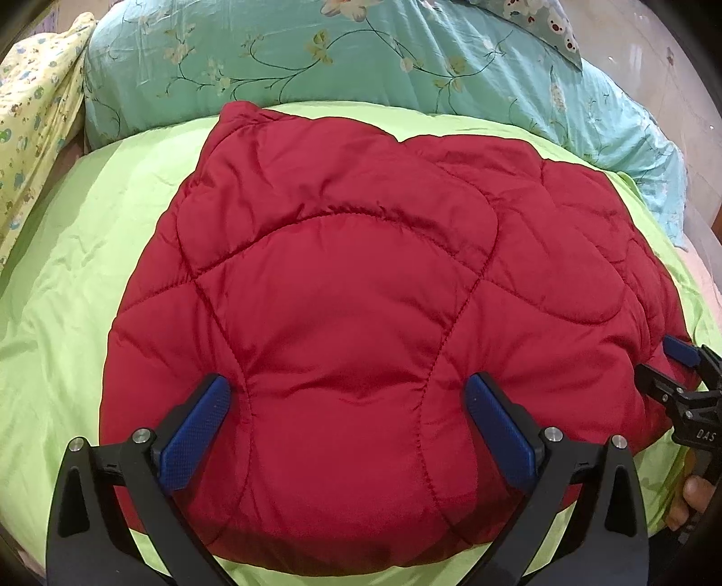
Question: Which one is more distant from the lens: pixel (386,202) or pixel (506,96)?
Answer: pixel (506,96)

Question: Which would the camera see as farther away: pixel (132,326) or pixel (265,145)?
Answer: pixel (265,145)

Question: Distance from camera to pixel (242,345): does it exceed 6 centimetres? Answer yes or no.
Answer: yes

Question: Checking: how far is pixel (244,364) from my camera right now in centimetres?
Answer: 10.5

